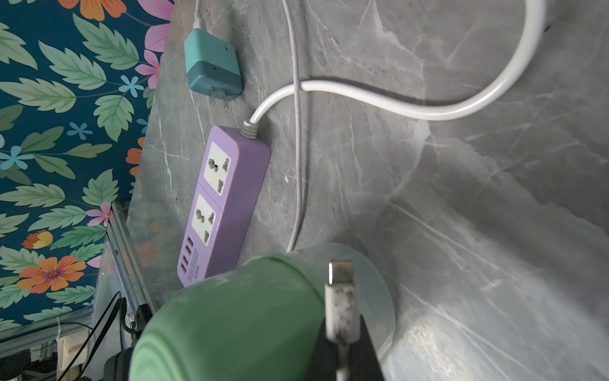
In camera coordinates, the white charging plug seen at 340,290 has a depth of 7 centimetres.
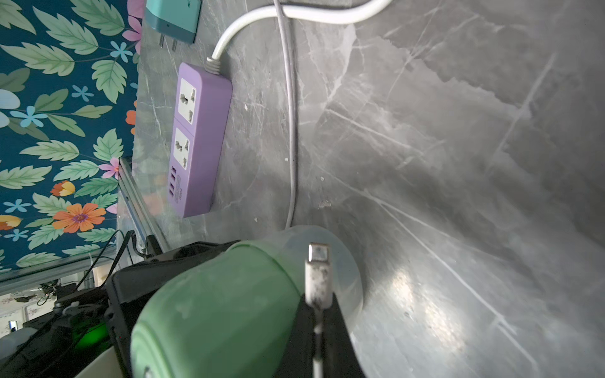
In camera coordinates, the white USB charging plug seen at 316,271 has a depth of 9 centimetres.
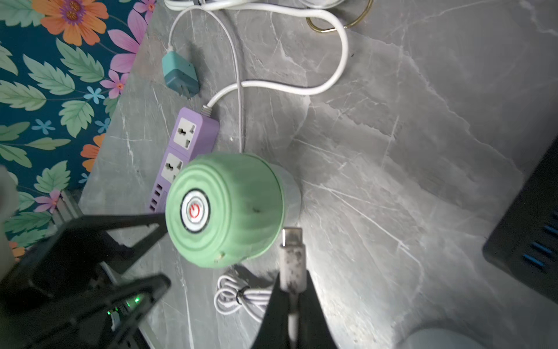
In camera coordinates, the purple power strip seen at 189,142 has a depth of 27 centimetres.
